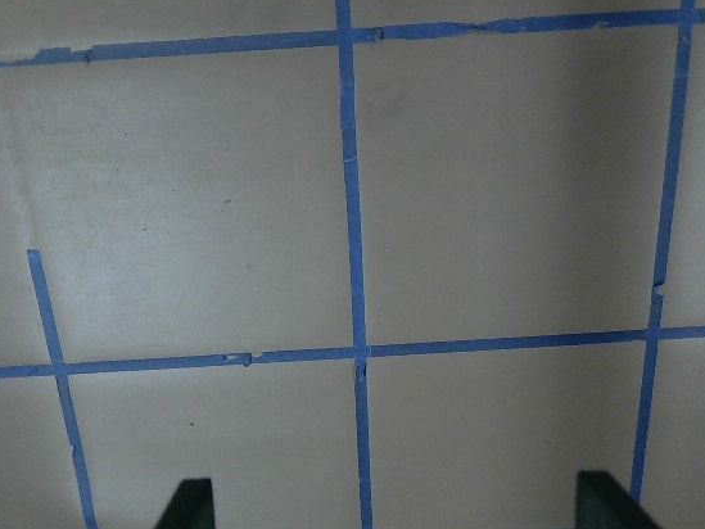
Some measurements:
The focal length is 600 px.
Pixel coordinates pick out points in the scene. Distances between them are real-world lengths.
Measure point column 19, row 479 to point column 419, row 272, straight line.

39.4 cm

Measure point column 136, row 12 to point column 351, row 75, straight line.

15.3 cm

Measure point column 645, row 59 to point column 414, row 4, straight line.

16.9 cm

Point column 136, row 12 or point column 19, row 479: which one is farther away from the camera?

point column 19, row 479

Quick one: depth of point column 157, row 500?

52.9 cm

